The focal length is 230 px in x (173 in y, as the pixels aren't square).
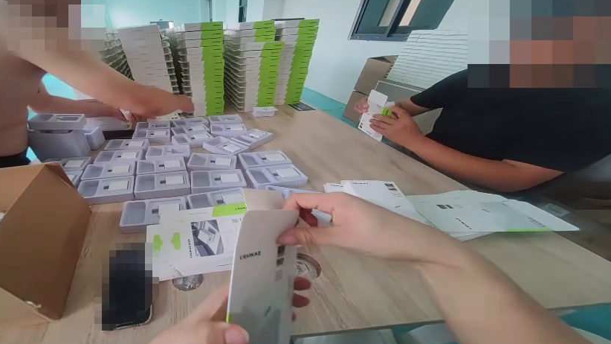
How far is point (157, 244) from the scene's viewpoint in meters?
0.348

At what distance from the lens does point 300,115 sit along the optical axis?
1136 mm

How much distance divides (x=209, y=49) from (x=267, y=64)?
27.5 centimetres

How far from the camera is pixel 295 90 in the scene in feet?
3.906

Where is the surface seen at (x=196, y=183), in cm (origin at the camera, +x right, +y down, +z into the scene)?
(-25.7, 4.4, 53.8)

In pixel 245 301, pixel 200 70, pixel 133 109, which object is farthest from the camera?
pixel 200 70

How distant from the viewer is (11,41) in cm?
25.1

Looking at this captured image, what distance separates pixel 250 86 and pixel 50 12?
30.53 inches

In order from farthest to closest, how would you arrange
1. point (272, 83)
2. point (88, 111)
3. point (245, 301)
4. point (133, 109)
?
1. point (272, 83)
2. point (88, 111)
3. point (133, 109)
4. point (245, 301)

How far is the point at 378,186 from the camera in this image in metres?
0.610

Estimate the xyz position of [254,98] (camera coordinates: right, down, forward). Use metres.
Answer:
(-0.213, -0.450, 1.053)

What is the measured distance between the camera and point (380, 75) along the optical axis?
249.2 cm

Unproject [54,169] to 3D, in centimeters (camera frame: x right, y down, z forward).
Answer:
(-43.0, 0.3, 27.9)

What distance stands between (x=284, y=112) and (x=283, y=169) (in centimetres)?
60.3

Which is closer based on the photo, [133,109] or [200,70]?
[133,109]

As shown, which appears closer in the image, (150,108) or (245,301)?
(245,301)

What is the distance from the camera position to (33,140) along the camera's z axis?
0.406 metres

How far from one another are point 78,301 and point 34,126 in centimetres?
61.5

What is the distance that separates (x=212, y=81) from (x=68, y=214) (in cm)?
83.5

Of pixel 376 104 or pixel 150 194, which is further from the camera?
pixel 376 104

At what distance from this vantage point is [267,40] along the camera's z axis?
918mm

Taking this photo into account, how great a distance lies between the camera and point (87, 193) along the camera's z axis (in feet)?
1.381

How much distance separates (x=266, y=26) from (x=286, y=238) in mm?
1120
